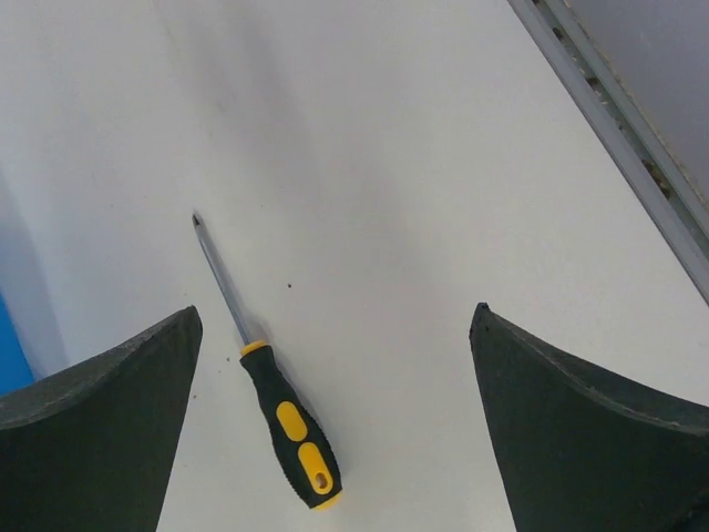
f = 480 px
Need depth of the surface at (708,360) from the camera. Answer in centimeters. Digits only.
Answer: 27.7
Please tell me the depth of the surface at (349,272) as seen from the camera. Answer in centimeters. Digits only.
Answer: 30.7
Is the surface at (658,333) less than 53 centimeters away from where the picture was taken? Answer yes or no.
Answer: Yes
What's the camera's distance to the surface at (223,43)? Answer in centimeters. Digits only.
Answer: 34.7
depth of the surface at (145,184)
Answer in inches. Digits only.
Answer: 13.2
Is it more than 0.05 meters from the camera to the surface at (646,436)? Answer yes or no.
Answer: Yes
